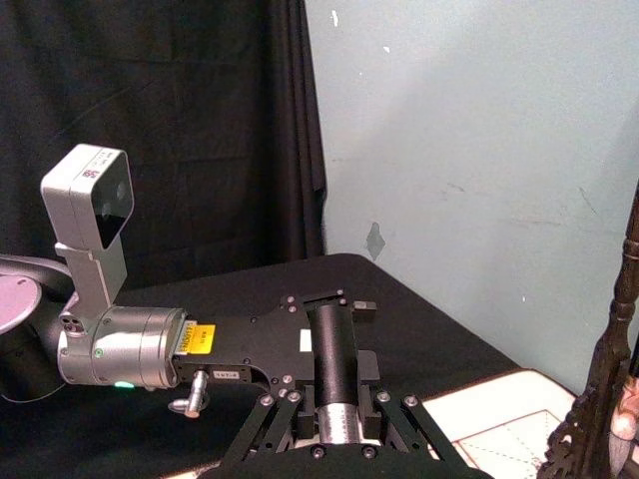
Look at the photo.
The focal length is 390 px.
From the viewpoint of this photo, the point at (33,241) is 0.728m away.
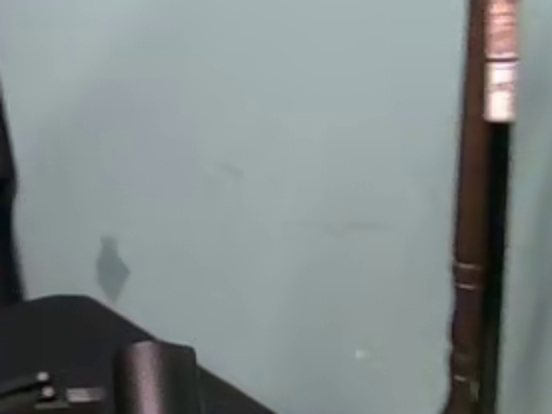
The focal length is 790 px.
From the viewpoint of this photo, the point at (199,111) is 0.621m away.
